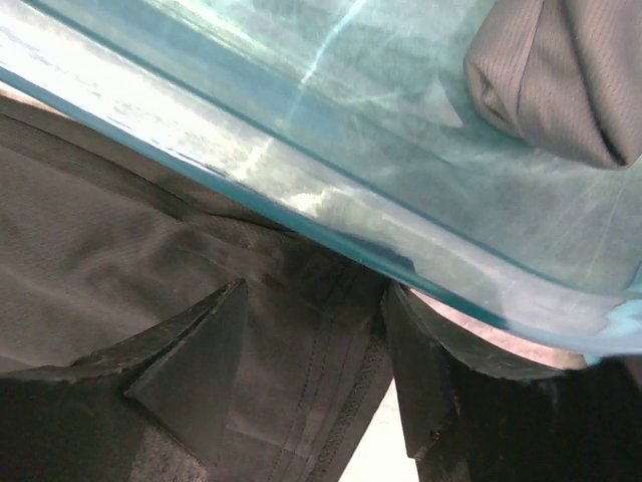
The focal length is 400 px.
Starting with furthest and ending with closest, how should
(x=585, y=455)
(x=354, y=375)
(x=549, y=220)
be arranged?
(x=354, y=375), (x=549, y=220), (x=585, y=455)

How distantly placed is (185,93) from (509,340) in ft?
0.57

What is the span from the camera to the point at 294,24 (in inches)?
5.36

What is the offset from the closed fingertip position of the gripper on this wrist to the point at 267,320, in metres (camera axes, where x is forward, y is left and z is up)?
(0.026, 0.022, -0.018)

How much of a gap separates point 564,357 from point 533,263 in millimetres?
55

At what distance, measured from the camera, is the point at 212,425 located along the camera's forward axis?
0.10 metres

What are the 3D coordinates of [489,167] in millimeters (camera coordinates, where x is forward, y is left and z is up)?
(155, -63, 28)

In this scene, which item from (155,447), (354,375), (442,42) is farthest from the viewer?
(354,375)

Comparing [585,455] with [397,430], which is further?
[397,430]

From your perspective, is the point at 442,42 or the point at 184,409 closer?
the point at 184,409

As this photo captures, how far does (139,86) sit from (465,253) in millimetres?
143

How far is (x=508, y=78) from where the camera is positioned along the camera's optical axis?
113mm

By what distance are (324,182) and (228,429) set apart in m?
0.13

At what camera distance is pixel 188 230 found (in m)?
0.16

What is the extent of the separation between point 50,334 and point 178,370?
0.13 m

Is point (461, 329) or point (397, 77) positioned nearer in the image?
point (461, 329)

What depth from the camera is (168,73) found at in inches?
5.52

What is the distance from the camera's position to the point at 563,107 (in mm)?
109

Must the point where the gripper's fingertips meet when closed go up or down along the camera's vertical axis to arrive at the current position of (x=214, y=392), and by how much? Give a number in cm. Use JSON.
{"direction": "down", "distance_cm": 2.3}

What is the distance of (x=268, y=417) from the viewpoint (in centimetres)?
19.4

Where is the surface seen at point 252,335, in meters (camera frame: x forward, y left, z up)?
(0.178, 0.035, -0.044)

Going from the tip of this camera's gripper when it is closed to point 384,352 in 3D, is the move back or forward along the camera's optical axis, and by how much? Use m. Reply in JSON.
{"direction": "forward", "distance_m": 0.033}

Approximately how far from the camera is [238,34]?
5.37 inches

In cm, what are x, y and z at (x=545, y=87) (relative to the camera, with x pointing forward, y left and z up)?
(11.0, -6.1, 4.2)

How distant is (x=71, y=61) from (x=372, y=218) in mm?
124

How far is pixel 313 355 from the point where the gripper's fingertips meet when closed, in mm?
49

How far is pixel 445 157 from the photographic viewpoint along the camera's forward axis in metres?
0.15
